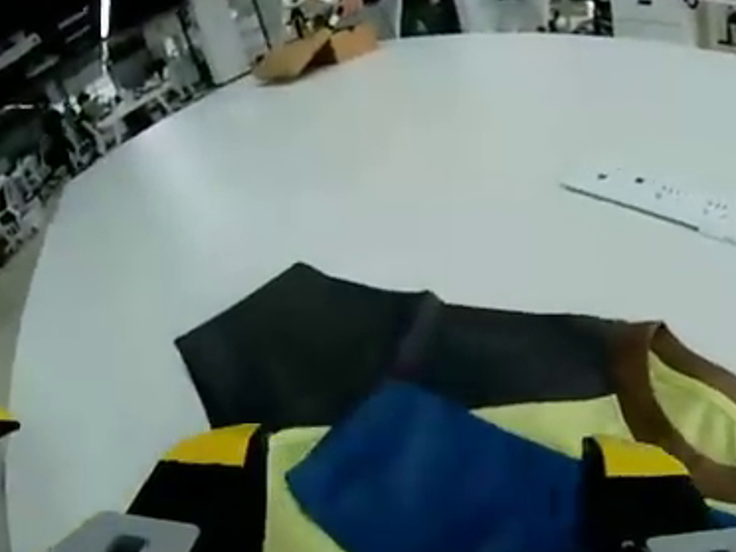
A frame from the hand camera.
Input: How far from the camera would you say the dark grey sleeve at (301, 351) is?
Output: Approximately 0.267 metres
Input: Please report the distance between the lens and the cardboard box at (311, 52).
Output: Approximately 1.034 metres
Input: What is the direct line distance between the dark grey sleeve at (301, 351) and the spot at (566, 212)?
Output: Approximately 0.223 metres
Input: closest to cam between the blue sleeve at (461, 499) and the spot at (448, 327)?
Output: The blue sleeve at (461, 499)
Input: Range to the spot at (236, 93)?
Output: Approximately 1.243 metres
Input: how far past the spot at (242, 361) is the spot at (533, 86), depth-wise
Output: Approximately 0.269 metres
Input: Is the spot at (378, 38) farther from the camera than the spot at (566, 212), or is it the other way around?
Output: The spot at (378, 38)
